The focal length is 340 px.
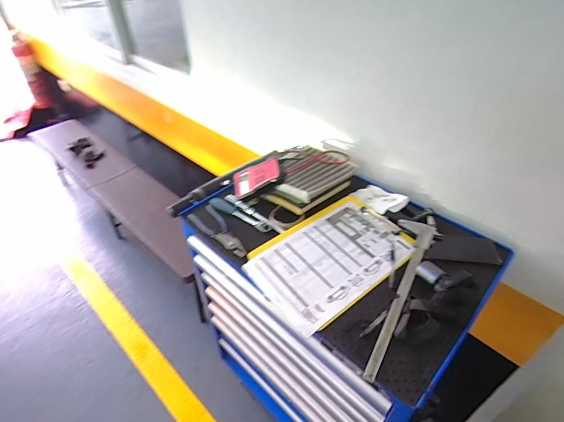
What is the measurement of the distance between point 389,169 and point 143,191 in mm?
1392

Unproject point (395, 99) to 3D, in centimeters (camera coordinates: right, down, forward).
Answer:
(24.1, -23.7, 73.1)

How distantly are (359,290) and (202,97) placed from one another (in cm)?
104.8

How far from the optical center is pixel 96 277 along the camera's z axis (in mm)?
1848

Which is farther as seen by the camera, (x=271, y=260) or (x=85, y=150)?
(x=85, y=150)

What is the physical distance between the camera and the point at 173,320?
5.749ft

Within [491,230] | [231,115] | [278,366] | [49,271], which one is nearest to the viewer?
[491,230]

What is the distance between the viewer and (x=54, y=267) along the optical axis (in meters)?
1.913

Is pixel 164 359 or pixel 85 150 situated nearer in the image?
pixel 164 359

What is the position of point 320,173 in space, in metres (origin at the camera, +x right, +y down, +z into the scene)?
(0.102, -0.098, 0.906)

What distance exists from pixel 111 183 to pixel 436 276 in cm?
174.3

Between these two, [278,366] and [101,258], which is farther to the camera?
[101,258]

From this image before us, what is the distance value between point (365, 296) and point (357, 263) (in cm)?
8.2

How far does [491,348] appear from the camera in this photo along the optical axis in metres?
0.991

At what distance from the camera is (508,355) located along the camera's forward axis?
0.979m

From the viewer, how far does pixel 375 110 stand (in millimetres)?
812

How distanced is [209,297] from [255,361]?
244 mm

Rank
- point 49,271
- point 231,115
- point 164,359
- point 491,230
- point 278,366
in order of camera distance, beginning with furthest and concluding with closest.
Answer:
point 49,271, point 164,359, point 231,115, point 278,366, point 491,230

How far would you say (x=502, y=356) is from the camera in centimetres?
98.2

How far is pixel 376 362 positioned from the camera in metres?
0.591

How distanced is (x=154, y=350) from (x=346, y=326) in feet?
4.172

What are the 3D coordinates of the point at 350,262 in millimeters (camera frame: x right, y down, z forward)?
(151, 114, 755)

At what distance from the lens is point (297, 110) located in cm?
102.4
